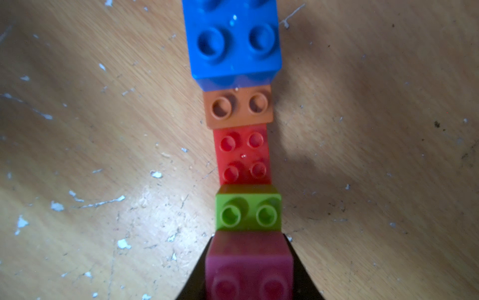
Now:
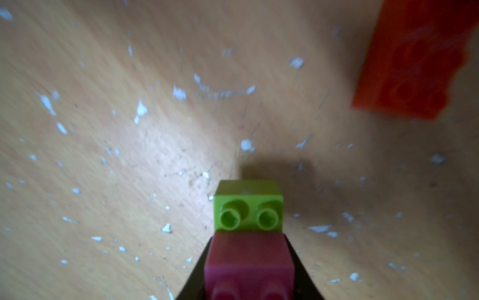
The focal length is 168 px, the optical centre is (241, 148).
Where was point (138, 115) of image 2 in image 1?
[22, 229]
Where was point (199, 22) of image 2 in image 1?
[73, 152]
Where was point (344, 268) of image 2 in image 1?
out of view
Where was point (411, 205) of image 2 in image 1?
hidden
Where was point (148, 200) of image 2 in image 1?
out of view
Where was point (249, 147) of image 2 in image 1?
[127, 246]
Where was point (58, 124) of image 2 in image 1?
out of view
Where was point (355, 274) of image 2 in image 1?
out of view
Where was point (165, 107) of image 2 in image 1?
[48, 219]
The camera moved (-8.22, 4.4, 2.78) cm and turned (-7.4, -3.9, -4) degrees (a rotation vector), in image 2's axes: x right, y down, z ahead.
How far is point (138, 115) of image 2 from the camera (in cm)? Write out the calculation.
Same point in image 1: (22, 229)
Lens distortion: small, but non-square pixels can throw off triangulation
Depth ≈ 10.3 cm
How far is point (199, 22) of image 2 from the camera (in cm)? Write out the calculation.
Same point in image 1: (73, 152)
Lens distortion: small, but non-square pixels can throw off triangulation
Depth ≈ 9.2 cm
